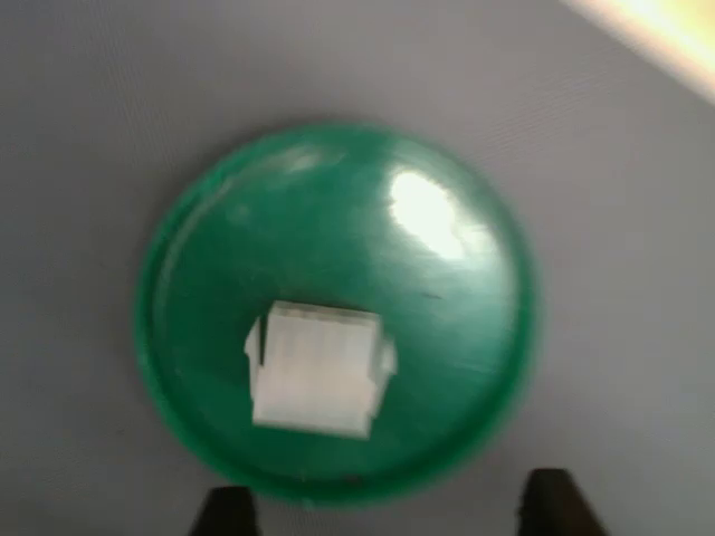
If a short strip of tape had to go all the way around its width, which is it less likely to reach around, the green lid or the white terminal?
The green lid.
Suppose the white terminal exactly fills one box and the green lid exactly fills another. Which box holds the white terminal, the smaller box or the bigger box?
The smaller box.
Reading the image from left to right, which do you come to first, the white terminal or the green lid?
The white terminal.
Tracing a straight line with your finger from the white terminal toward the green lid, do you move left or right?
Right.
